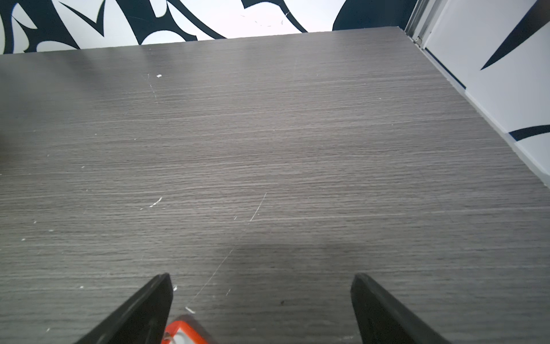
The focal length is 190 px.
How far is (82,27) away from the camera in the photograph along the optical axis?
0.386 metres

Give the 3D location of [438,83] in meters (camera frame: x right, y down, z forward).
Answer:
(0.230, -0.111, 0.256)

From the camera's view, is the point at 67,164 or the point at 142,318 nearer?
the point at 142,318

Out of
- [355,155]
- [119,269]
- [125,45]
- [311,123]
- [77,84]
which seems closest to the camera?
[119,269]

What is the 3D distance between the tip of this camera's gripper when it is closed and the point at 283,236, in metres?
0.057

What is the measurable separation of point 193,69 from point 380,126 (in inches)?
11.22

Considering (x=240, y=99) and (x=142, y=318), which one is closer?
(x=142, y=318)

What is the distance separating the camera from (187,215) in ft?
0.539

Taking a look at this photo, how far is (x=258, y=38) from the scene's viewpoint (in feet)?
1.226

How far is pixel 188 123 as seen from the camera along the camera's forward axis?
0.232 m

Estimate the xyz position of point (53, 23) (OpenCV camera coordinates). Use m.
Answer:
(-0.419, -0.276, 0.379)

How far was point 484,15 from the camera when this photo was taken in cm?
29.4

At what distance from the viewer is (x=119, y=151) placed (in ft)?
0.692

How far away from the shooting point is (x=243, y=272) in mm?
137

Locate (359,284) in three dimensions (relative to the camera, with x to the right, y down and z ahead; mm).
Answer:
(45, 51, 94)

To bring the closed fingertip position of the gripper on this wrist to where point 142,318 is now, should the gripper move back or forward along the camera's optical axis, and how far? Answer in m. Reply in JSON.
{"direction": "back", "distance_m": 0.019}

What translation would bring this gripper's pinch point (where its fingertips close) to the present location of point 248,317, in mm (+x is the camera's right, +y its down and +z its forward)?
(-12, 35, 28)

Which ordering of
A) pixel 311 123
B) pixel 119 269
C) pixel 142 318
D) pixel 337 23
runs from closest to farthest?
pixel 142 318 < pixel 119 269 < pixel 311 123 < pixel 337 23

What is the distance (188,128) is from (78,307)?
0.169 meters

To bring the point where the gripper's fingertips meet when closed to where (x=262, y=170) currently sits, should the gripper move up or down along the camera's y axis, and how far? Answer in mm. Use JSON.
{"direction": "up", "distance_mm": 53}

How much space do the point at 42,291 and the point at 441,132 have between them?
1.222 ft

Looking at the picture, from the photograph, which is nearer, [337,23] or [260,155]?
[260,155]

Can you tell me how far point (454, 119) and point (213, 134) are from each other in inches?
10.64

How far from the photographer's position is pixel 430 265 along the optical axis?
0.437 ft

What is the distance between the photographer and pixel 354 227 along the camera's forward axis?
151 mm

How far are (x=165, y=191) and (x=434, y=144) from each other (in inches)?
10.55

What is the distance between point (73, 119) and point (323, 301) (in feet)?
1.135
